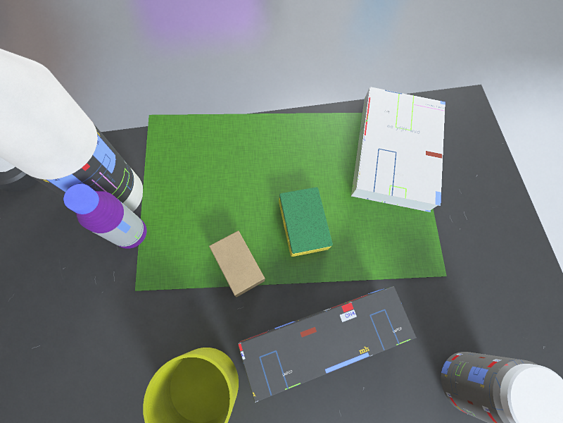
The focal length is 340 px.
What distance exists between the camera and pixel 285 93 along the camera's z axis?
136.1 cm

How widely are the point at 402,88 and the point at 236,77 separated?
2.255 feet

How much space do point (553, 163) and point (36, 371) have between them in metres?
1.702

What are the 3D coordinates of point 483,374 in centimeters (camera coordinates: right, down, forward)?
(22.8, 18.4, 38.1)

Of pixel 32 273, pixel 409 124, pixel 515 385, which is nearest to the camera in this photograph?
pixel 515 385

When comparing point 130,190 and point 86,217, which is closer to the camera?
point 86,217

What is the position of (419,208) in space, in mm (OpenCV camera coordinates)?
(220, -5, 537)

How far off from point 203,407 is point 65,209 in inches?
13.68

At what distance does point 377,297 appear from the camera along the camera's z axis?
423mm

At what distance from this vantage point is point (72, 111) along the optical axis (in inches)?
12.83

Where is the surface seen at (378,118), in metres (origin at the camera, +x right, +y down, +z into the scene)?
(0.159, -0.152, 0.549)

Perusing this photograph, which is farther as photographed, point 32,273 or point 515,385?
point 32,273

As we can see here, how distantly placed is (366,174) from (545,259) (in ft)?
1.020

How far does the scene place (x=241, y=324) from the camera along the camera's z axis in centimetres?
47.0

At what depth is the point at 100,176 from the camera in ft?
1.305

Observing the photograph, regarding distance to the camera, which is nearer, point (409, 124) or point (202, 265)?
point (202, 265)

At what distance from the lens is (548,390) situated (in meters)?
0.342

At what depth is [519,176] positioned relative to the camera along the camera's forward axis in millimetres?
570

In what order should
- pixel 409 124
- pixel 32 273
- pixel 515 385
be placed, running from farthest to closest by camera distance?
pixel 409 124 > pixel 32 273 > pixel 515 385

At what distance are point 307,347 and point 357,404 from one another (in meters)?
0.127

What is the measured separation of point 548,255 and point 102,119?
4.555 ft

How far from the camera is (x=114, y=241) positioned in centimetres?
44.8

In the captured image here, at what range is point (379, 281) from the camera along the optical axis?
0.501 metres
